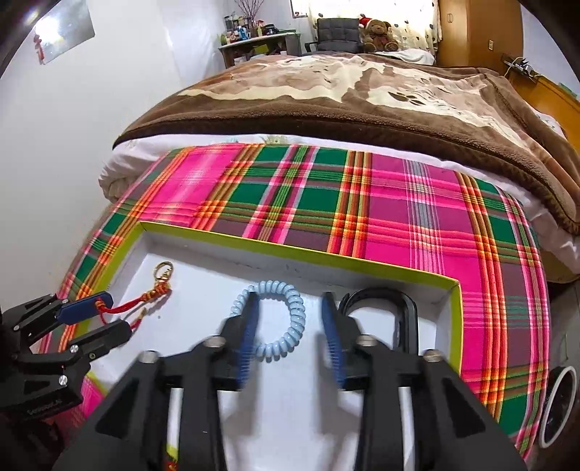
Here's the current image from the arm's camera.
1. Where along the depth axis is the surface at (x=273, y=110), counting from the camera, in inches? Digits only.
15
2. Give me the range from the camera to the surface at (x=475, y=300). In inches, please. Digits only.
5
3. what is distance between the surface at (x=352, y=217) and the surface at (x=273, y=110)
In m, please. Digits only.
0.32
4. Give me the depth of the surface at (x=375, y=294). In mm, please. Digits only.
135
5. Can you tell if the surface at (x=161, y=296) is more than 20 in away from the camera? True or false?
false
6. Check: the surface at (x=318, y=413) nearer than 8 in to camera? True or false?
true
